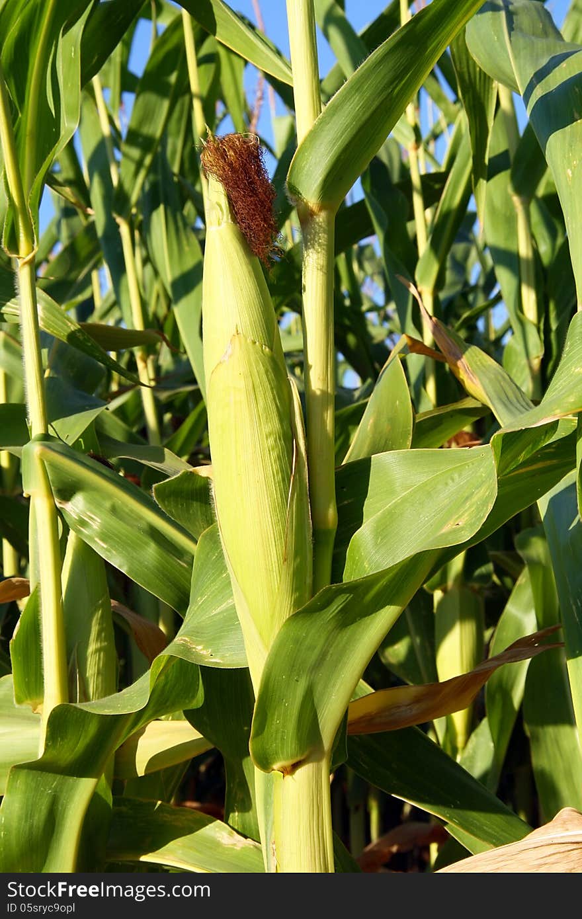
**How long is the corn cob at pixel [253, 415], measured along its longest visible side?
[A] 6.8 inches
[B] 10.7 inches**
B

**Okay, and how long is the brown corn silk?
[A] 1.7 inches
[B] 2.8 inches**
B

